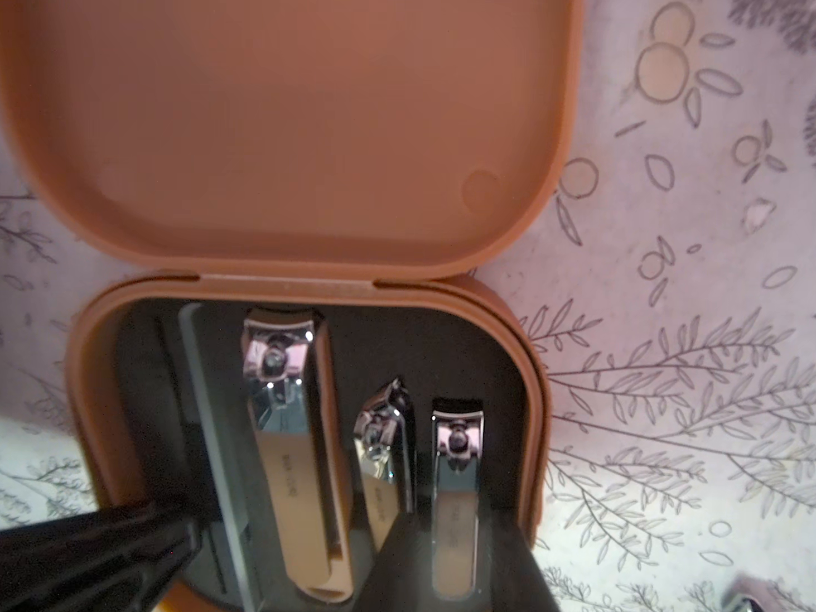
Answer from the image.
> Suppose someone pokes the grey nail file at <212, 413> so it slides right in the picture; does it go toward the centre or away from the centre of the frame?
toward the centre
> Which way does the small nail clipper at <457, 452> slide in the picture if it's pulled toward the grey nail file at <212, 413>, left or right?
left
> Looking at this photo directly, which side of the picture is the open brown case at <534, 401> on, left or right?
right
